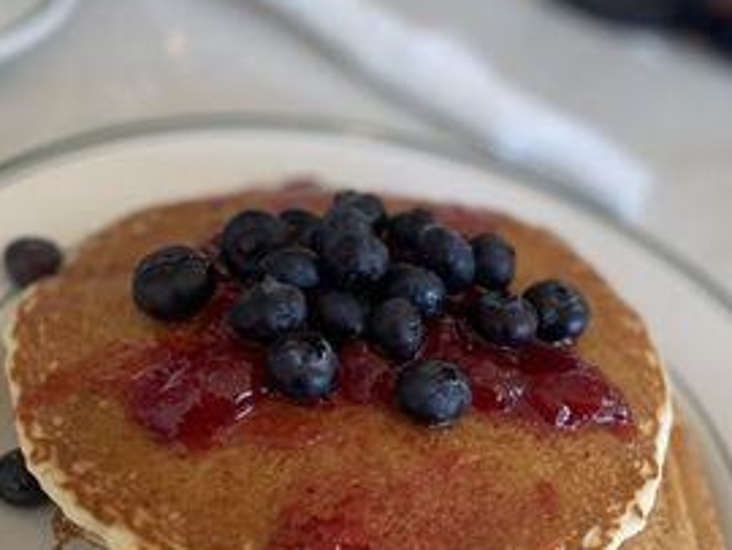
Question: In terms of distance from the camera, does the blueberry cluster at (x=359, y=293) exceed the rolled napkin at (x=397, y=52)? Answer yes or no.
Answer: no

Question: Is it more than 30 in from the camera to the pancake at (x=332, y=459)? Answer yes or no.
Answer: no

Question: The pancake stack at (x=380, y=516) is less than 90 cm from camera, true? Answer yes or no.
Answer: yes

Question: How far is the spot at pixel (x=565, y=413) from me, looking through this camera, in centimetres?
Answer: Estimated at 43.3 cm.

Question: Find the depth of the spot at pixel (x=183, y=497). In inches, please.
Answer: Around 16.3 in.

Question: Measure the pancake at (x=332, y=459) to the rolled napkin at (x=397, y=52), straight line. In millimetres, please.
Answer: I'd say 218 mm.

